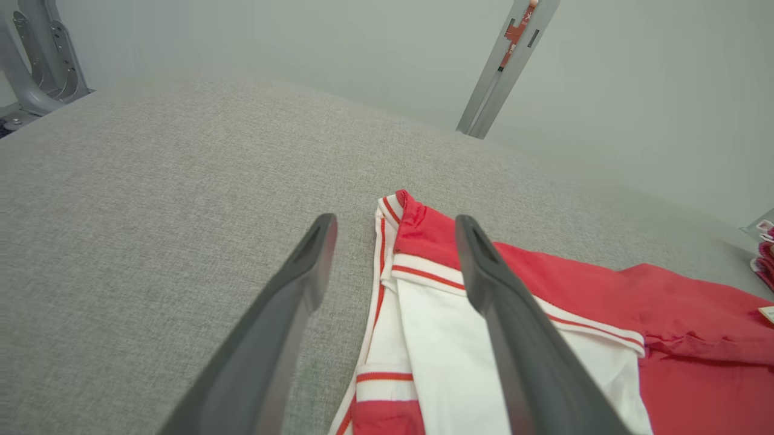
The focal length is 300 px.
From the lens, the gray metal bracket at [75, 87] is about 71.3 centimeters away.
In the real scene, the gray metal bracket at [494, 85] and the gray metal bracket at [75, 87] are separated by 104.3 centimeters, point to point.
